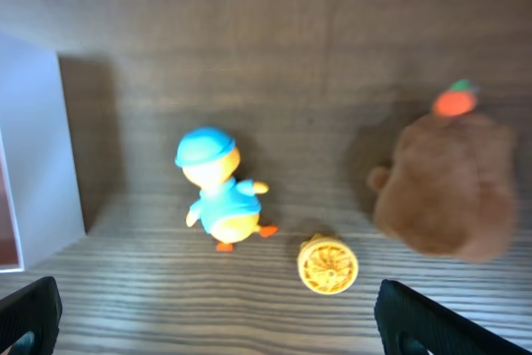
Is the brown plush toy located at (x=445, y=211) at a distance of less than 40 cm from the tips of the gripper fingers? Yes or no? Yes
